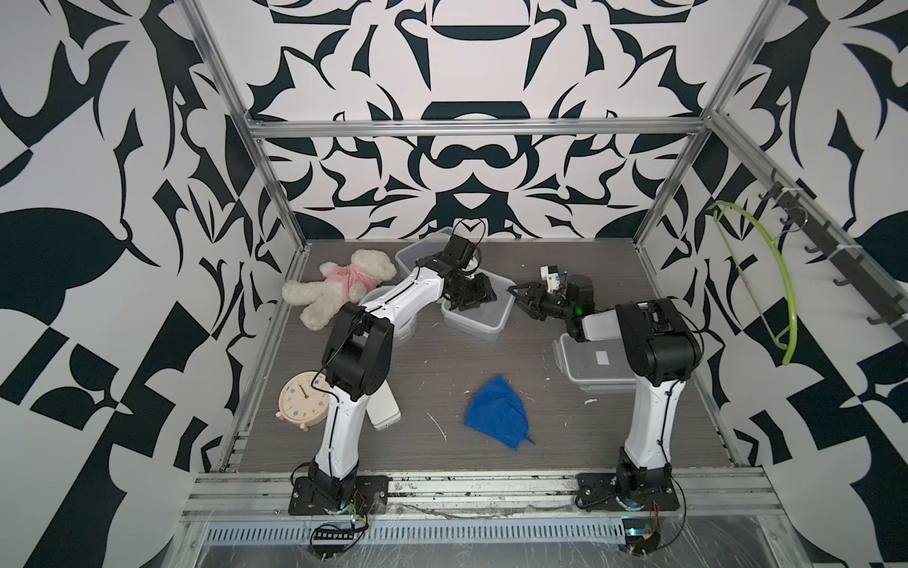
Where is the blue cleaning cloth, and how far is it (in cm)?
(495, 411), 83.2 cm
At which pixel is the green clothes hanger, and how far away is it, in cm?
(718, 217), 88.6 cm
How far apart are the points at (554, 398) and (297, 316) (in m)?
0.69
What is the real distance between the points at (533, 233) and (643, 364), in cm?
74.7
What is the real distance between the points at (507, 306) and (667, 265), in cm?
56.8
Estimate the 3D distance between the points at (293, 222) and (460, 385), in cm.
75.6
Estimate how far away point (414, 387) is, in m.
0.91
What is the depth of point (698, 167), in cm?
101.2
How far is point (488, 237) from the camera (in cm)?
125.9
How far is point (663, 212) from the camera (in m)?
1.15
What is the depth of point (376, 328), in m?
0.54
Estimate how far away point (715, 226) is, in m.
0.90
